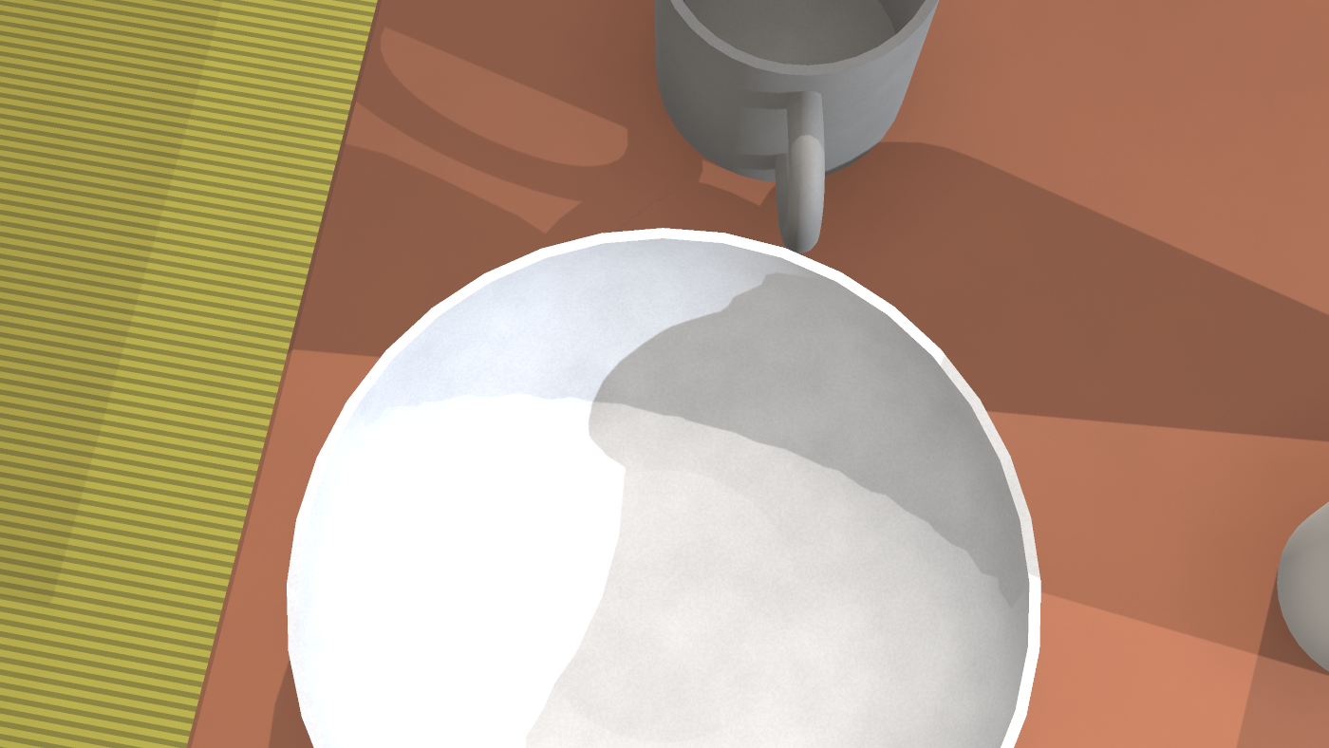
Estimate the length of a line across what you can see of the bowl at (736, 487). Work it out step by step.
Real size ≈ 18.8 cm
Edge pixels: (307, 487), (1020, 487)
Apparent size = 1020 − 307 = 713 px
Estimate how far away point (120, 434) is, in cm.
127.6
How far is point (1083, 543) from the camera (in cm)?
44.0
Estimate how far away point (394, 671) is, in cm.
41.0
